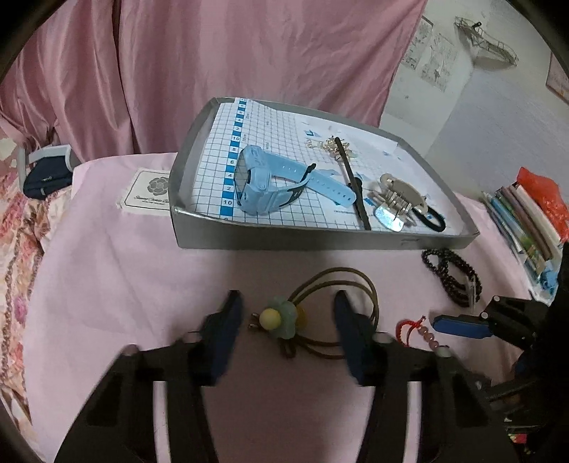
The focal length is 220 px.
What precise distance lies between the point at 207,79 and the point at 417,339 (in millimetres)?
779

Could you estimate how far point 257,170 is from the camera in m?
0.142

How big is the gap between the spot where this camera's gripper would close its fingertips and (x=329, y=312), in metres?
0.032

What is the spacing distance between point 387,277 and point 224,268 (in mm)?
129

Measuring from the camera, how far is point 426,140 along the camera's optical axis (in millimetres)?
894

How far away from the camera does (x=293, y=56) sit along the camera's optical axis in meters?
0.481

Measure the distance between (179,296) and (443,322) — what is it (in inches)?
7.66

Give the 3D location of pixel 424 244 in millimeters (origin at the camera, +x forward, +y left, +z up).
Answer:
(185, -137, -4)

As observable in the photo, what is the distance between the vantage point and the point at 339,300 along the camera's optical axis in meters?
0.106

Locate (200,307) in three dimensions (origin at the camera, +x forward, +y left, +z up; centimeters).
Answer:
(11.7, 5.0, -4.0)

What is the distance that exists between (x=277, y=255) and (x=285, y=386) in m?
0.087

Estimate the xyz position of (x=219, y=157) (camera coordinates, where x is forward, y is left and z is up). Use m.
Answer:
(0.201, 0.066, 0.082)

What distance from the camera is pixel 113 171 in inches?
6.31

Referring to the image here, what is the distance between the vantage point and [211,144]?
0.206 metres

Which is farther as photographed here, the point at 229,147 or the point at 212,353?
the point at 229,147

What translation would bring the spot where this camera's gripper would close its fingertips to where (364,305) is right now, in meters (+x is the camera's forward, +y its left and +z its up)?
(0.014, -0.057, -0.012)

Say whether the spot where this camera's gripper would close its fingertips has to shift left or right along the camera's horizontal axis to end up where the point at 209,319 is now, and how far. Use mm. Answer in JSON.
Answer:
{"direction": "left", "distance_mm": 33}

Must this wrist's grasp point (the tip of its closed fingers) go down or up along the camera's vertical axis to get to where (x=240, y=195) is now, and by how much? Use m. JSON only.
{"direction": "up", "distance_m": 0.068}

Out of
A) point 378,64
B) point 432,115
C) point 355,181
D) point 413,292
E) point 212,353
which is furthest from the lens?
point 432,115

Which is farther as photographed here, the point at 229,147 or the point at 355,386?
the point at 229,147

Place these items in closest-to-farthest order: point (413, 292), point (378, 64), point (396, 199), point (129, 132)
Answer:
point (413, 292) → point (396, 199) → point (129, 132) → point (378, 64)

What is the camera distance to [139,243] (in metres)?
0.130

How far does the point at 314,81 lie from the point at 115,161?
0.634 metres

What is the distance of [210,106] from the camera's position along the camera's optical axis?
0.781ft

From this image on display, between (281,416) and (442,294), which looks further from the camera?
(442,294)

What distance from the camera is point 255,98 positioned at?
23.43 inches

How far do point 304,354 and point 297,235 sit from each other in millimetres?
74
